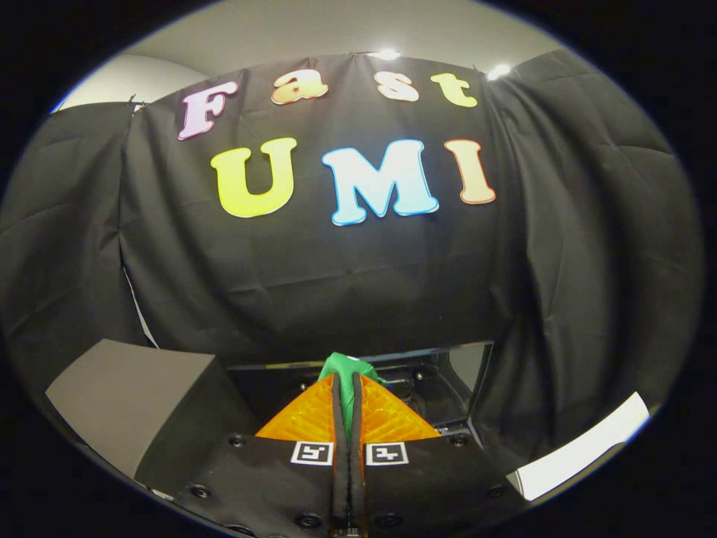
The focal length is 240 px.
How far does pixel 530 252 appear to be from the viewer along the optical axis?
733mm

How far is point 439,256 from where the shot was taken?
843mm

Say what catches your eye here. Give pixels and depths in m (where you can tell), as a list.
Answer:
- washing machine [443, 388]: 0.306 m
- pale ceiling [330, 29]
- small black-and-white square marker [312, 453]: 0.055 m
- grey slanted panel [129, 396]
- white strip [585, 448]

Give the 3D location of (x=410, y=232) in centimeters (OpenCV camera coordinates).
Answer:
(17.8, -14.3, 81.8)

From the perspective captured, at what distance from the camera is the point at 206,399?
247mm

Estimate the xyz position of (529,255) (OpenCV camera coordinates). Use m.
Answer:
(0.626, -0.063, 0.736)

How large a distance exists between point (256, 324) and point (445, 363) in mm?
756

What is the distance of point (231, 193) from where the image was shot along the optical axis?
29.92 inches

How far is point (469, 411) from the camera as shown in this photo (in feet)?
1.070

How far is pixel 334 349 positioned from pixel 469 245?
0.678 m

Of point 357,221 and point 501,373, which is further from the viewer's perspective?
point 501,373

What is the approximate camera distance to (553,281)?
666mm

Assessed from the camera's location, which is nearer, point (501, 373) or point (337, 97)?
point (337, 97)

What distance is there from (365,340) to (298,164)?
770 millimetres

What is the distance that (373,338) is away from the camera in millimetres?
873

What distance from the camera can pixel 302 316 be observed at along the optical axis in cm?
84.4

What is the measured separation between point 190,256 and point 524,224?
1280 millimetres

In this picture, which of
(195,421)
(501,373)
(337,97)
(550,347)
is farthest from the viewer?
(501,373)
